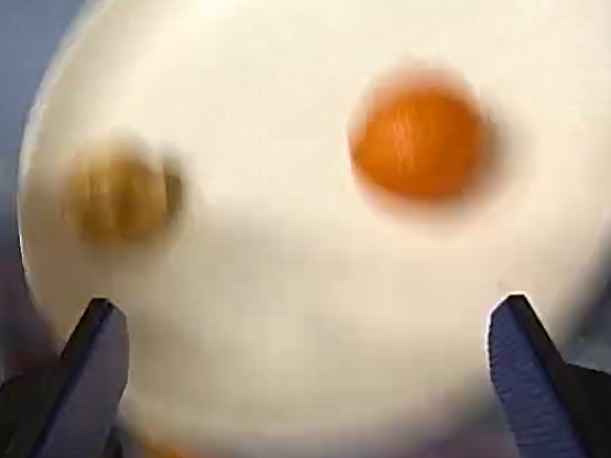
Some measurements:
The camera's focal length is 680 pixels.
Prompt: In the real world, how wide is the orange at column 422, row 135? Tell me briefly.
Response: Something like 1.6 in.

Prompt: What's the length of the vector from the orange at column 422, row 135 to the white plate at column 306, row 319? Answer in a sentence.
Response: The distance is about 3.1 in.

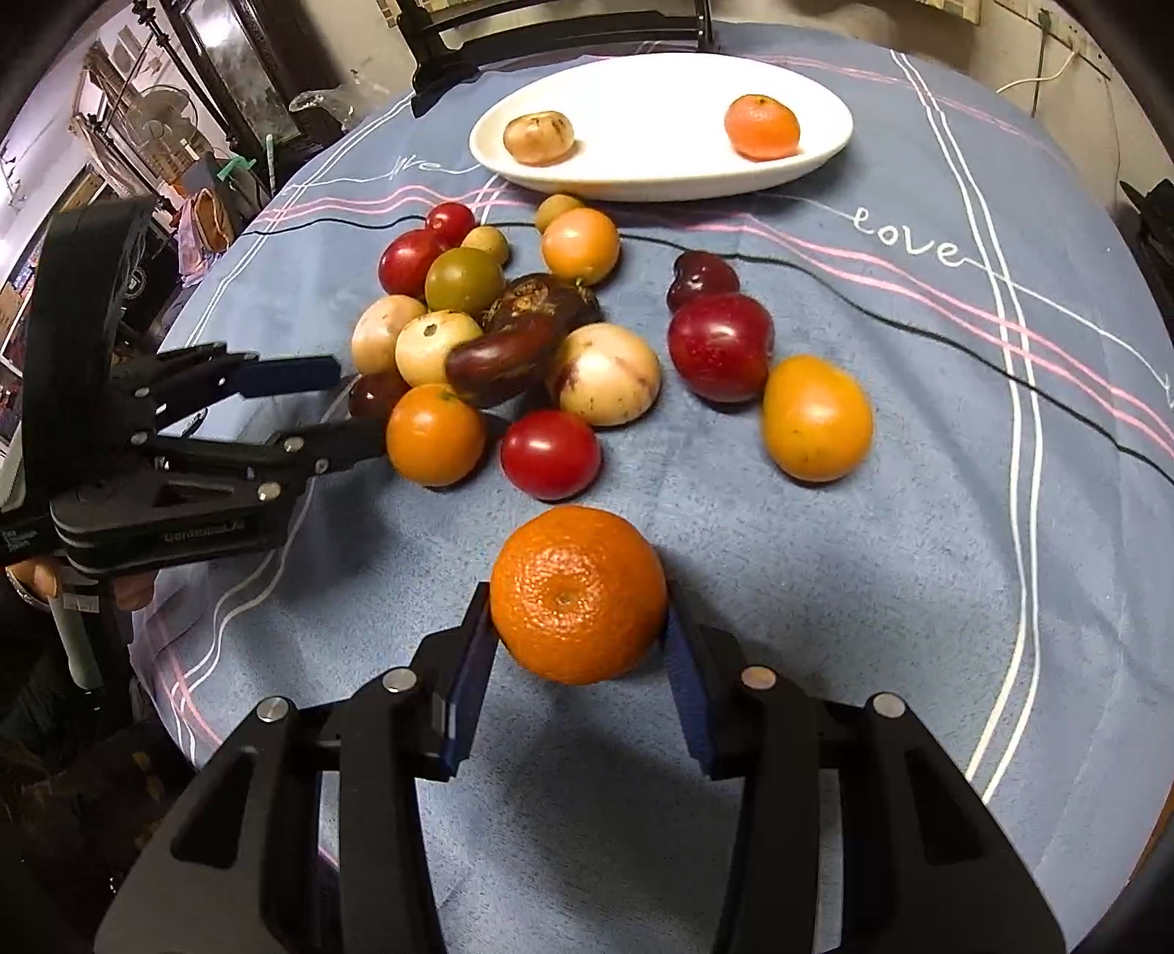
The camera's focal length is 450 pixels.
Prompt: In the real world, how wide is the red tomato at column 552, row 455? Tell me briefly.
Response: Something like 1.2 in.

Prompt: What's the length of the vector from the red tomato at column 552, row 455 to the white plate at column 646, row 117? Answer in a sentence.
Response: The distance is about 11.1 in.

